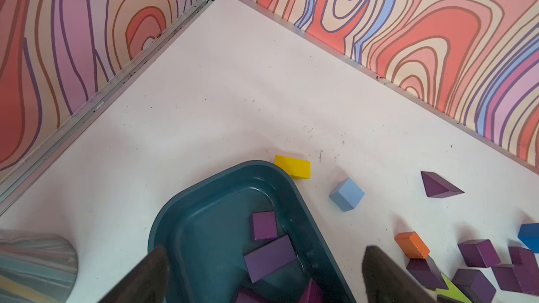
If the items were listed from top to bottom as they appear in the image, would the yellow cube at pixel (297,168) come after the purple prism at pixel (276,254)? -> no
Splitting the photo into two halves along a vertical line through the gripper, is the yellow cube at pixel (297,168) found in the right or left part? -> right
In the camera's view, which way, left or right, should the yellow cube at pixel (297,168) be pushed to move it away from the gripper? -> right
